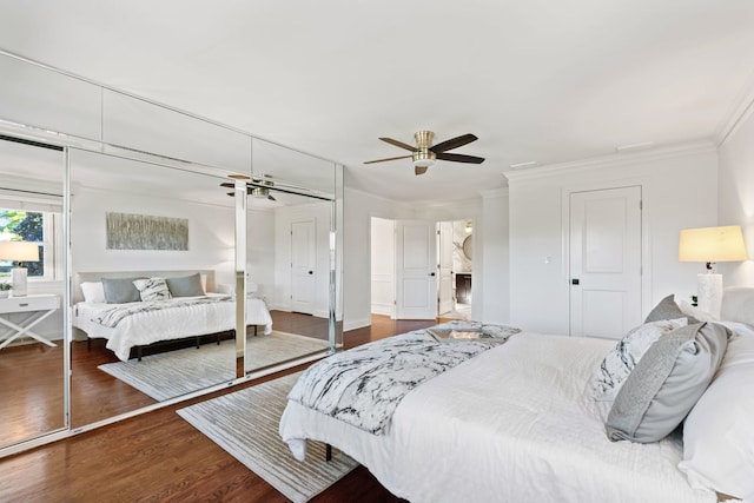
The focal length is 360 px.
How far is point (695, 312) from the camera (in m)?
2.16
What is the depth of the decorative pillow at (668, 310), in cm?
209.8
